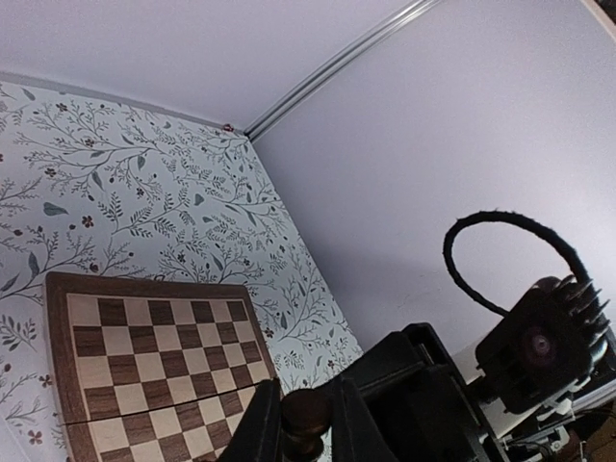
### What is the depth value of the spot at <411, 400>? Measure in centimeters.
roughly 13.4 cm

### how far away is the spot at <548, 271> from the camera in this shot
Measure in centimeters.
roughly 54.5 cm

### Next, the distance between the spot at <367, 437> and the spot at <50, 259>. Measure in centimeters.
roughly 35.1 cm

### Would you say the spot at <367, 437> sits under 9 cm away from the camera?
yes

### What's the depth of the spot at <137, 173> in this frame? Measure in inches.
roughly 17.3 in

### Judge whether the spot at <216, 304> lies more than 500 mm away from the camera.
no

